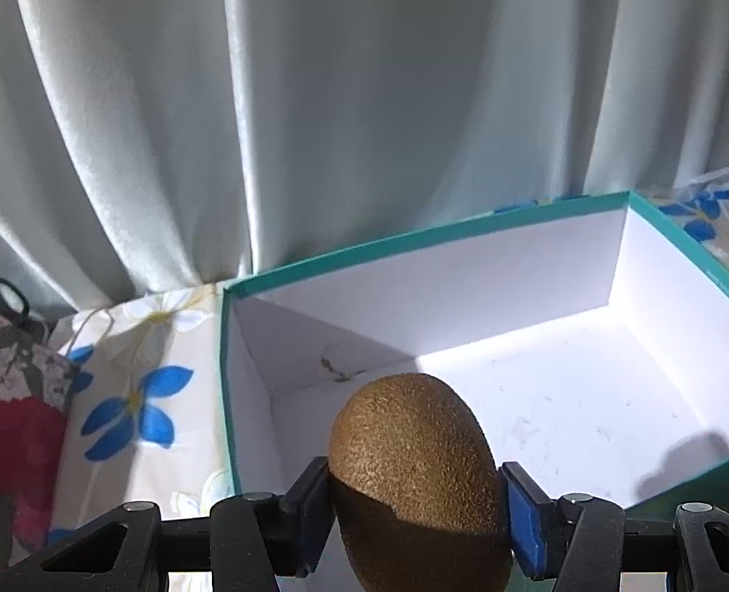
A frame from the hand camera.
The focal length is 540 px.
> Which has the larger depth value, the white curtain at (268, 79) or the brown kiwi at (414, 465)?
white curtain
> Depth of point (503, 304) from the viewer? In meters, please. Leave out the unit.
0.384
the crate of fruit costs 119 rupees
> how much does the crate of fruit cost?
119 rupees
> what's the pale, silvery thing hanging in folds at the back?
a curtain
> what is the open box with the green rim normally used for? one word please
storage
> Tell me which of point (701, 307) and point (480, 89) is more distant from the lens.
point (480, 89)
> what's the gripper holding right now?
a brown kiwi
